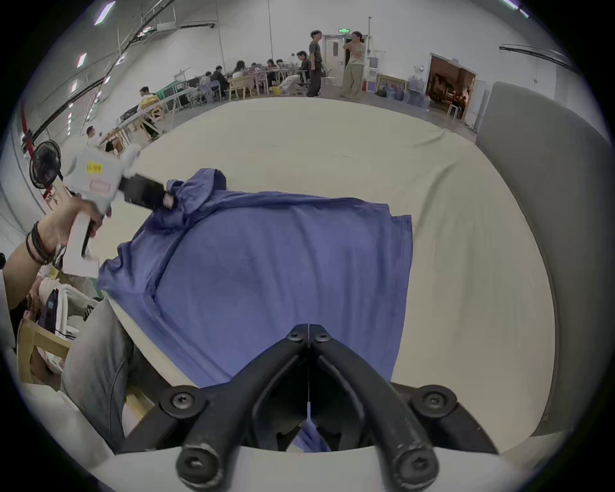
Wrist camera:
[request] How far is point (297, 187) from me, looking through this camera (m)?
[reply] approx. 0.362 m
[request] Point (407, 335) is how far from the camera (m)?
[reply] approx. 0.193 m
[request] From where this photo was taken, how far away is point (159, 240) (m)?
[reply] approx. 0.281 m
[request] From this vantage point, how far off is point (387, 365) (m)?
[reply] approx. 0.172 m
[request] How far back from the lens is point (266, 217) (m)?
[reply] approx. 0.307 m
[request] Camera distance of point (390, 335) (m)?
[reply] approx. 0.195 m
